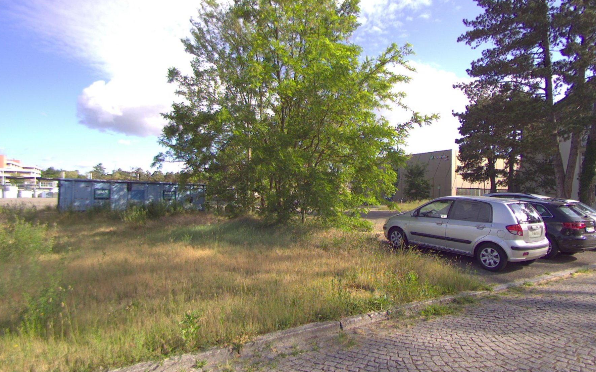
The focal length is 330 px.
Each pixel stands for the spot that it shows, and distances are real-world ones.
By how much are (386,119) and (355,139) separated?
4.46 meters

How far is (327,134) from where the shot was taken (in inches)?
354

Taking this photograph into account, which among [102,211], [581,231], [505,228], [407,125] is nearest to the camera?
[505,228]

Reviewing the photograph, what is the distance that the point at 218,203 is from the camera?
16304 mm

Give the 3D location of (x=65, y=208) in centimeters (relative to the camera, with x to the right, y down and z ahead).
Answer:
(-942, 87, 1337)

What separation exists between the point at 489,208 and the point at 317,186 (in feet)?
12.9

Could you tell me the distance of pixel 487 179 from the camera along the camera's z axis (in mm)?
50512

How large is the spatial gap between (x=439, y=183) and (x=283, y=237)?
61.4 metres

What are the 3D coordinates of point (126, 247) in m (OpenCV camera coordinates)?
(-3.95, 1.38, 7.61)

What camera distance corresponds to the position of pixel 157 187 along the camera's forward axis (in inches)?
661

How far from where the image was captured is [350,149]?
1051 centimetres

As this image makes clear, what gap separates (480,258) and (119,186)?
15.4m

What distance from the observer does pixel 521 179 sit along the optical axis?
1728 inches

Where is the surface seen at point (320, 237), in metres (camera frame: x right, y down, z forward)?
(0.59, 1.32, 8.70)

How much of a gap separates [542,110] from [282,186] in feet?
57.6

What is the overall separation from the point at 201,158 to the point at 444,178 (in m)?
58.5

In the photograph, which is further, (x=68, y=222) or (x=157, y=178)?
(x=157, y=178)

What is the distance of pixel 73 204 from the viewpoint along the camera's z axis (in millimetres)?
14762

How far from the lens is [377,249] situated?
7.59 m

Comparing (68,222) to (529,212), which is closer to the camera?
(529,212)

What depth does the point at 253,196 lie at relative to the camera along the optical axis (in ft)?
46.6

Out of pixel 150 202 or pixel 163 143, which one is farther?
pixel 163 143

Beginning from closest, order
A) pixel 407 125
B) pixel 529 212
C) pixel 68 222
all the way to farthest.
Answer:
pixel 529 212 → pixel 407 125 → pixel 68 222
